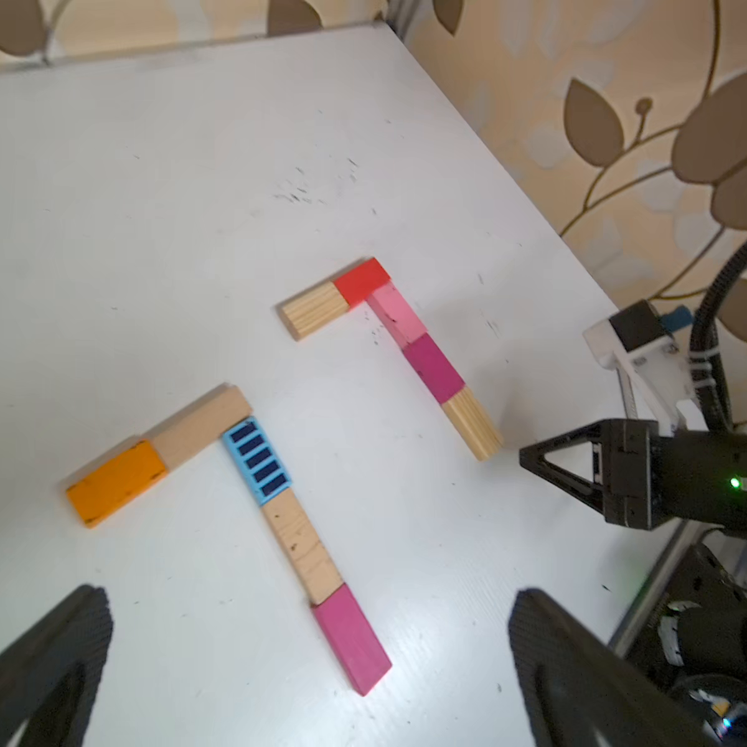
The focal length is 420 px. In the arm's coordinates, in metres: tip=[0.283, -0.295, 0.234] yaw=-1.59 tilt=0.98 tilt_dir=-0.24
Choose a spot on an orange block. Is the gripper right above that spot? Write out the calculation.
Orange block: at (117, 482)
Going straight down, the gripper lands at: (213, 603)
Gap right in the image ≈ -0.072 m
Gap up in the image ≈ 0.067 m
Image right, in the arm's axes = (cos(yaw), sin(yaw)) = (cos(-1.59), sin(-1.59)) = (-0.019, -1.000)
Image up, in the arm's axes = (-sin(yaw), cos(yaw)) = (1.000, -0.019)
Move = gap right × image right + gap up × image up = -0.072 × (-0.019, -1.000) + 0.067 × (1.000, -0.019) = (0.068, 0.071) m
Target = tip + move = (0.283, -0.295) + (0.068, 0.071) = (0.351, -0.224) m
Distance to move = √(0.068² + 0.071²) = 0.098 m
Lined up (within 0.02 m)? 0.098 ≥ 0.02, so no
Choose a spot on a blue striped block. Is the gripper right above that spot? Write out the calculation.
Blue striped block: at (257, 462)
Going straight down, the gripper lands at: (213, 603)
Gap right in the image ≈ 0.020 m
Gap up in the image ≈ 0.087 m
Image right, in the arm's axes = (cos(yaw), sin(yaw)) = (cos(-1.59), sin(-1.59)) = (-0.019, -1.000)
Image up, in the arm's axes = (-sin(yaw), cos(yaw)) = (1.000, -0.019)
Move = gap right × image right + gap up × image up = 0.020 × (-0.019, -1.000) + 0.087 × (1.000, -0.019) = (0.087, -0.022) m
Target = tip + move = (0.283, -0.295) + (0.087, -0.022) = (0.370, -0.317) m
Distance to move = √(0.087² + (-0.022)²) = 0.090 m
Lined up (within 0.02 m)? 0.090 ≥ 0.02, so no
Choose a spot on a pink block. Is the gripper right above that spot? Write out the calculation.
Pink block: at (396, 317)
Going straight down, the gripper lands at: (213, 603)
Gap right in the image ≈ 0.148 m
Gap up in the image ≈ 0.229 m
Image right, in the arm's axes = (cos(yaw), sin(yaw)) = (cos(-1.59), sin(-1.59)) = (-0.019, -1.000)
Image up, in the arm's axes = (-sin(yaw), cos(yaw)) = (1.000, -0.019)
Move = gap right × image right + gap up × image up = 0.148 × (-0.019, -1.000) + 0.229 × (1.000, -0.019) = (0.226, -0.152) m
Target = tip + move = (0.283, -0.295) + (0.226, -0.152) = (0.509, -0.447) m
Distance to move = √(0.226² + (-0.152)²) = 0.272 m
Lined up (within 0.02 m)? 0.272 ≥ 0.02, so no
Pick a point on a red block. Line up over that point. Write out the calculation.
Red block: at (363, 281)
Going straight down, the gripper lands at: (213, 603)
Gap right in the image ≈ 0.113 m
Gap up in the image ≈ 0.259 m
Image right, in the arm's axes = (cos(yaw), sin(yaw)) = (cos(-1.59), sin(-1.59)) = (-0.019, -1.000)
Image up, in the arm's axes = (-sin(yaw), cos(yaw)) = (1.000, -0.019)
Move = gap right × image right + gap up × image up = 0.113 × (-0.019, -1.000) + 0.259 × (1.000, -0.019) = (0.257, -0.118) m
Target = tip + move = (0.283, -0.295) + (0.257, -0.118) = (0.540, -0.413) m
Distance to move = √(0.257² + (-0.118)²) = 0.283 m
Lined up before moving (within 0.02 m)? 0.283 ≥ 0.02, so no
